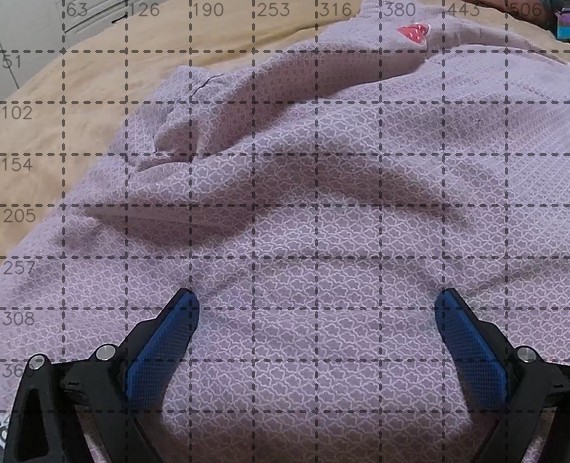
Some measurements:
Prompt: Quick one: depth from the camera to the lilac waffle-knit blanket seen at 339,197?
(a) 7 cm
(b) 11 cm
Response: b

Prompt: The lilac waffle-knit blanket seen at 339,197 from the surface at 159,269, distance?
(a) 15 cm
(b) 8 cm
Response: b

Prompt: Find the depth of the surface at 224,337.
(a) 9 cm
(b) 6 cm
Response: a

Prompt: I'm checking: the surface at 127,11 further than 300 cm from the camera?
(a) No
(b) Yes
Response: a

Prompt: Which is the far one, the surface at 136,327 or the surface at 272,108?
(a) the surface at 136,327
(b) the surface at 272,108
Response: b

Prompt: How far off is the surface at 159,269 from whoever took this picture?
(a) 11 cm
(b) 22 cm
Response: a

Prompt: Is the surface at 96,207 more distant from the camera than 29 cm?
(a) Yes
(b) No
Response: b

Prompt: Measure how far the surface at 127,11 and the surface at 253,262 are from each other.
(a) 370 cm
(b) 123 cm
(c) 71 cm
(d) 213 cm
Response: d

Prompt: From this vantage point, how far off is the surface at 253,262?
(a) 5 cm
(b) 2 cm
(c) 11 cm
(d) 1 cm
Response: c

